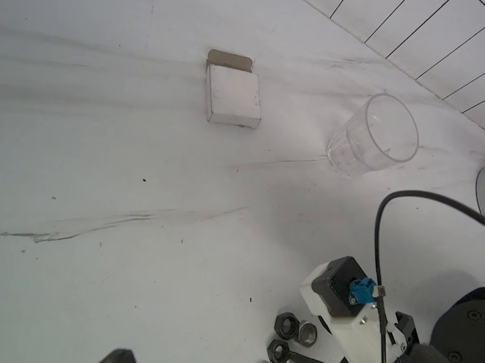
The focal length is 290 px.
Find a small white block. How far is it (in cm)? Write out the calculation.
Pixel: (231, 84)
Edges: (233, 68), (233, 124)
Size in the image = 124 - 68 = 56 px
Real size ≈ 6.5 cm
Distance from the camera = focal length · real size / size in the image = 290 · 6.5 / 56 = 33.7 cm
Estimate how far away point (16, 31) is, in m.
0.28
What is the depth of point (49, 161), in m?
0.27
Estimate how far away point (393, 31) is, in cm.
48.9
